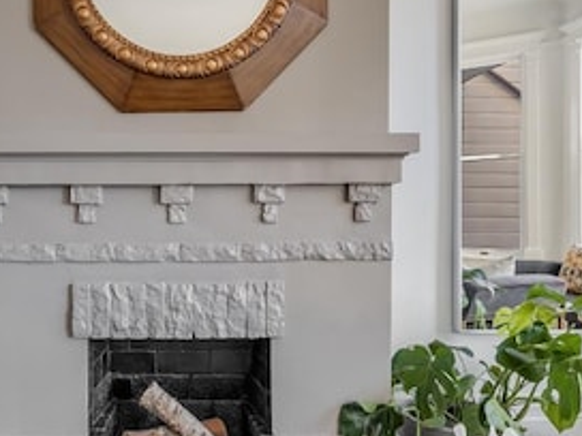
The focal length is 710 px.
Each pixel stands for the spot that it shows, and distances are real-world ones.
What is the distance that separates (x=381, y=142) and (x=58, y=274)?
1207 millimetres

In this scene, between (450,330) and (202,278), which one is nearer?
(202,278)

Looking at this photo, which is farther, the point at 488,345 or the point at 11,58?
the point at 488,345

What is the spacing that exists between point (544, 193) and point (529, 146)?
211 mm

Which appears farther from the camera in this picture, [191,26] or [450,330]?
[450,330]

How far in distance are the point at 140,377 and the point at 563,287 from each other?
1836 mm

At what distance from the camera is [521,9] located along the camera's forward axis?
3.15 meters

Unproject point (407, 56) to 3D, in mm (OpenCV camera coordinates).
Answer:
(478, -687, 3107)

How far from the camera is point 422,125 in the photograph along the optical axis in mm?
3119

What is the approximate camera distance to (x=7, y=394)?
2.36 meters

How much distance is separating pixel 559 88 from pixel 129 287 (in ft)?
6.62

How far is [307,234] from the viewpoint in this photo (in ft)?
8.30

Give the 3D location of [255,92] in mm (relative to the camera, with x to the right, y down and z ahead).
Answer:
(-135, -451, 2550)

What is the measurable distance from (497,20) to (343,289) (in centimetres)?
140

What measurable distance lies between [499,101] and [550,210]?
0.52 meters

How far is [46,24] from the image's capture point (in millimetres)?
2409

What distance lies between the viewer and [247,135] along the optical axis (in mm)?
2418

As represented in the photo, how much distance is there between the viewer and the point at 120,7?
248 centimetres

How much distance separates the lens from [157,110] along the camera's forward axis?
98.1 inches

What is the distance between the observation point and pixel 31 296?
237cm

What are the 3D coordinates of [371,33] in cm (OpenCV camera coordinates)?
(28, -67, 262)
